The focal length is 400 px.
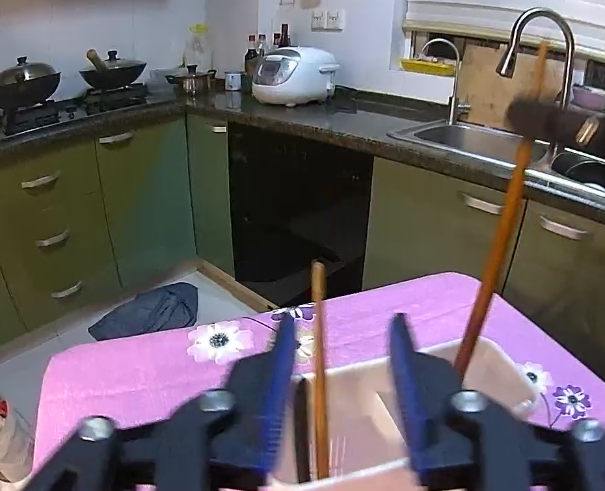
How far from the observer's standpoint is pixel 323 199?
1162mm

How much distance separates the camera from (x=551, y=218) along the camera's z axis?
2.367 ft

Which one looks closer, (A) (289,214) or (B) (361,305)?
(B) (361,305)

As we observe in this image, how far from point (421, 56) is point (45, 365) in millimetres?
1872

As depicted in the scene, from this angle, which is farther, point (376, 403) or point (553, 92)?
point (553, 92)

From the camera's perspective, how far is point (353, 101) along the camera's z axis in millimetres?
1560

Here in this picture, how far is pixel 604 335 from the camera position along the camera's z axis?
69.9cm

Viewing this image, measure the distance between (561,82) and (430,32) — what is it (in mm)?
564

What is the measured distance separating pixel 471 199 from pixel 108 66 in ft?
4.649

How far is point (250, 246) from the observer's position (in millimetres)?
1510

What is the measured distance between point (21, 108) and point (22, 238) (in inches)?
20.20

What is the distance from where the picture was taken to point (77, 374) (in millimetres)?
375

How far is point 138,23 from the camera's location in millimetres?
1663

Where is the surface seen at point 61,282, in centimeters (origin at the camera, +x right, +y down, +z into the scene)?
(-92.9, 14.9, 133.5)

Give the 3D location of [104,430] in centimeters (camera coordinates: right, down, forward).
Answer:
(-4.3, 4.0, 7.2)

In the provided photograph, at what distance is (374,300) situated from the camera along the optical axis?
511mm

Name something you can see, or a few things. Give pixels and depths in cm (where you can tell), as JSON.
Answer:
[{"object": "dark cloth", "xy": [149, 313], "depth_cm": 156.9}, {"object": "pink flowered tablecloth", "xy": [136, 374], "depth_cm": 38.6}, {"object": "sink", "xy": [475, 136], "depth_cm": 108.4}, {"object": "brown chopstick", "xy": [320, 360]}, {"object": "table run green cabinets", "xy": [40, 230], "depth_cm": 120.1}]

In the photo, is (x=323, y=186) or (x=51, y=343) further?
(x=51, y=343)
